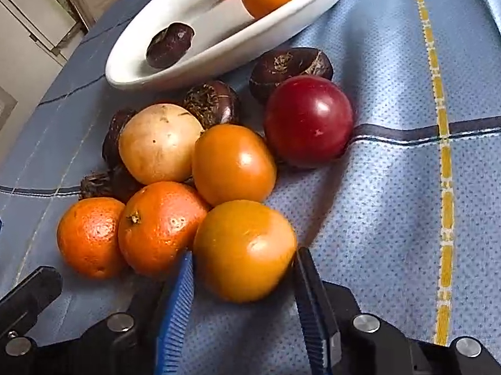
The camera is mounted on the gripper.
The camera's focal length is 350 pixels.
Prompt: The red fruit @ (306,115) less wide than 2.5 cm?
Response: no

Prompt: Say the depth of the red fruit @ (306,115).
Response: 13.4 cm

